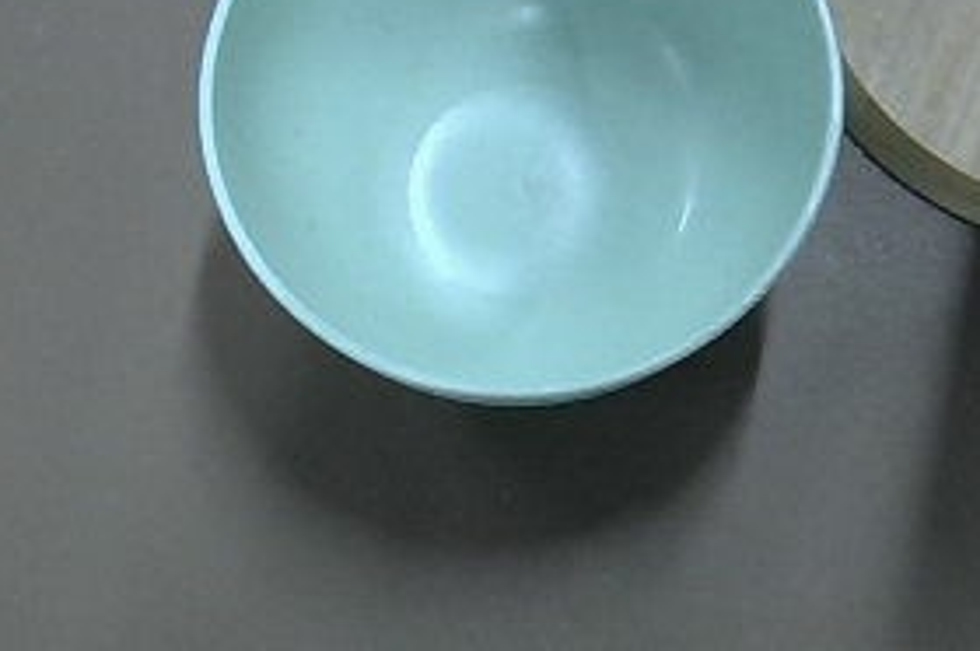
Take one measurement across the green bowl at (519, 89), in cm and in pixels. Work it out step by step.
True span ≈ 13.3 cm
Edge pixels: (201, 101), (841, 101)
Span in the image = 841 − 201 = 640 px
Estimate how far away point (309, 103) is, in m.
0.365
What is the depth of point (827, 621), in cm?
36.7
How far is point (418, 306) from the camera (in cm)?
36.8
